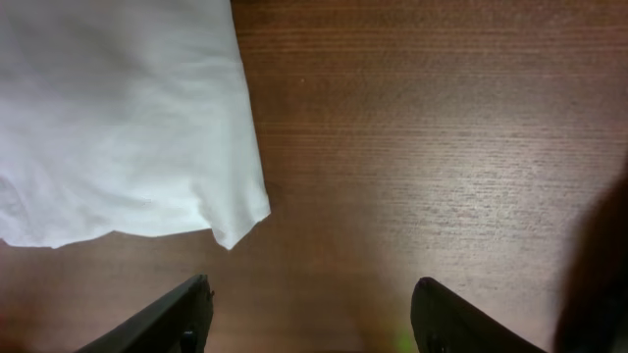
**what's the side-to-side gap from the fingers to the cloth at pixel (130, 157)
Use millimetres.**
113 left

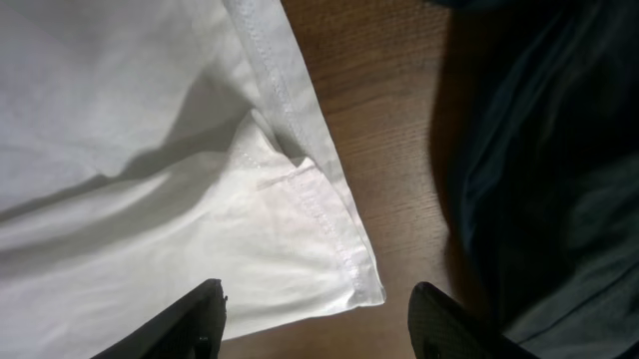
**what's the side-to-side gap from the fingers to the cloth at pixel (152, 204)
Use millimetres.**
104 left

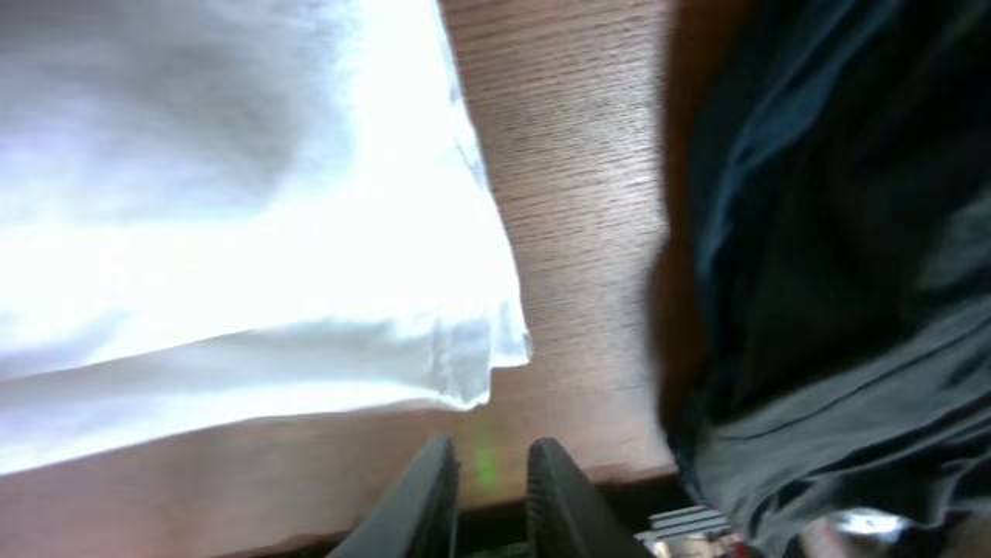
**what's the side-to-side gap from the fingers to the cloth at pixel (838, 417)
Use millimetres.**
121 right

